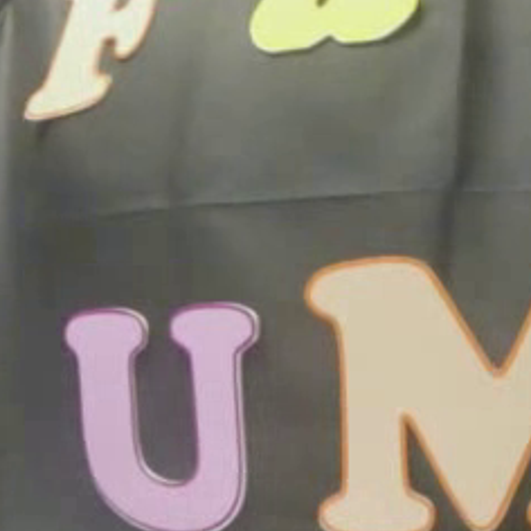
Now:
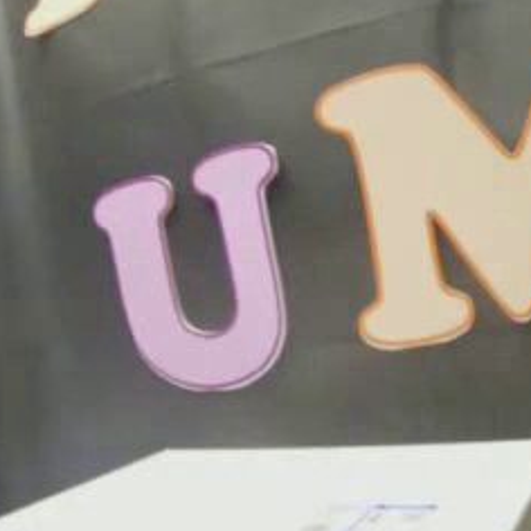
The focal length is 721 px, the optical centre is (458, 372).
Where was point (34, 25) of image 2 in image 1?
[36, 110]
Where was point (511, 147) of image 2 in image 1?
[497, 363]
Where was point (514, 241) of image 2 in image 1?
[484, 457]
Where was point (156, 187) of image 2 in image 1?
[131, 323]
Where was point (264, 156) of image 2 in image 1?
[245, 321]
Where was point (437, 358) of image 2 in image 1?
out of view
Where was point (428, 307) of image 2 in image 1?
[390, 506]
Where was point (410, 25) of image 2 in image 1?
[415, 208]
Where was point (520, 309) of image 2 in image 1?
[481, 522]
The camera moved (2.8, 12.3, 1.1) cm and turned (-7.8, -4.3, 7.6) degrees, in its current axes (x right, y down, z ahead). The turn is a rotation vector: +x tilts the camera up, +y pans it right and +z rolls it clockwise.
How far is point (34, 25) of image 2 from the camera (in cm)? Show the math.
In image 1: (36, 110)
Lens distortion: too large to triangulate
Depth ≈ 81.5 cm
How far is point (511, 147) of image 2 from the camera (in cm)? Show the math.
In image 1: (497, 363)
Lens distortion: too large to triangulate
Depth ≈ 64.0 cm
